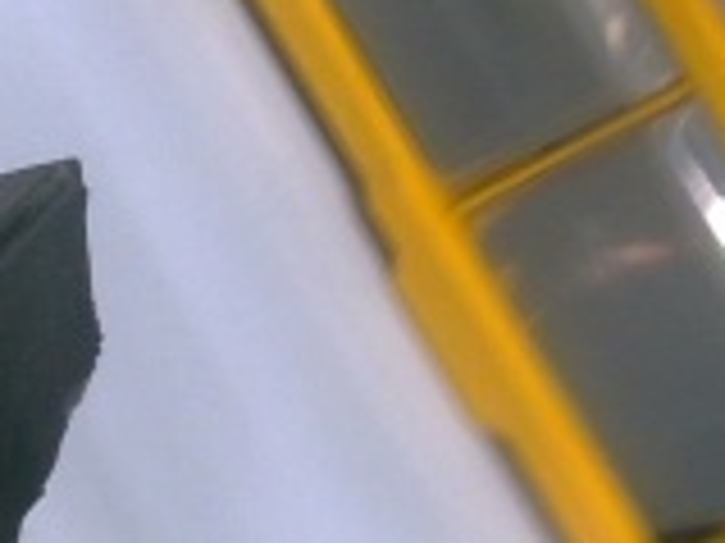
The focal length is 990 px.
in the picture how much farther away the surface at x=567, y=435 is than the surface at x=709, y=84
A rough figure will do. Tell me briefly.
Roughly 2 inches farther from the camera.
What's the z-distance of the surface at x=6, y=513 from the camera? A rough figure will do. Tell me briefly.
Around 3 inches.
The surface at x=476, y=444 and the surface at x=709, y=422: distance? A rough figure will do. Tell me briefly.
approx 3 inches
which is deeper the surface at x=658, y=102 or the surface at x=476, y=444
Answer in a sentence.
The surface at x=476, y=444 is the farther one.
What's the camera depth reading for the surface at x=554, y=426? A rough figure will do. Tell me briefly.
Estimated at 12 inches.
